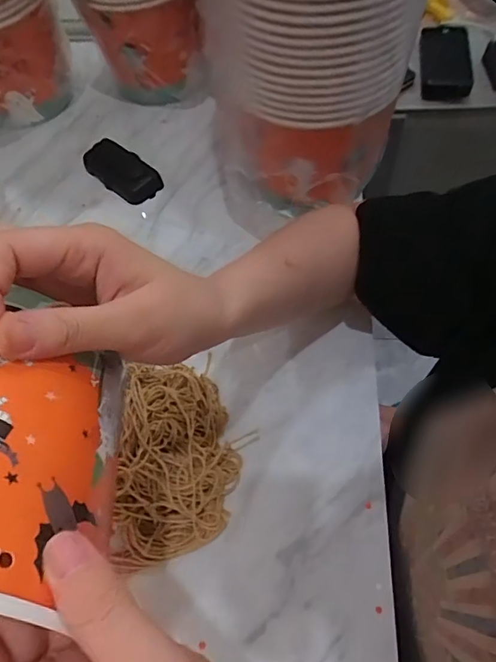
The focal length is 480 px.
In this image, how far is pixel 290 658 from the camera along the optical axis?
0.348 meters

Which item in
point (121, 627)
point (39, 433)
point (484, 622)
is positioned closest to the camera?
point (121, 627)

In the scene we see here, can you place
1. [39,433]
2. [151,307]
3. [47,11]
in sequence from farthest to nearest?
[47,11]
[151,307]
[39,433]

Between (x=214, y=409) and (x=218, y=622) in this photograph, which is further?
(x=214, y=409)

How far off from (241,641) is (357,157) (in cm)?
42.3

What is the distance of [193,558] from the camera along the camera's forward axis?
38.1 cm

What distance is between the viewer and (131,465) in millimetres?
374

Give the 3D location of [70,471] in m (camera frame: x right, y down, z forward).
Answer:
(-0.071, 0.056, 0.190)

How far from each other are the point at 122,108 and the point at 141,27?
0.401 feet

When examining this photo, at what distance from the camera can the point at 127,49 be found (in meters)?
0.587

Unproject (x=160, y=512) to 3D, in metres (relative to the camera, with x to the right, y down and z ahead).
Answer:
(-0.070, 0.146, 0.382)

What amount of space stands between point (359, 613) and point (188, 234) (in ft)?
1.335

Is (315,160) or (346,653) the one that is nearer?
(346,653)

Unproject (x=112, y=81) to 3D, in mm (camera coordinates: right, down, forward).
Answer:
(-184, -340, 650)

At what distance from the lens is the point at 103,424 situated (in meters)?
0.226

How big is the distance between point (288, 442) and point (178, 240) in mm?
264

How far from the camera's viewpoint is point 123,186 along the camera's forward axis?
1.901 ft

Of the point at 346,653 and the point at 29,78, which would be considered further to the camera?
the point at 29,78

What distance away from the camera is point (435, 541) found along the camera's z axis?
12.70 inches

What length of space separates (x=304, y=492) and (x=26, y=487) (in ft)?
0.908

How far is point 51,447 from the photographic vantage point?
0.188 m

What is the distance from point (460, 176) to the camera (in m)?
0.809
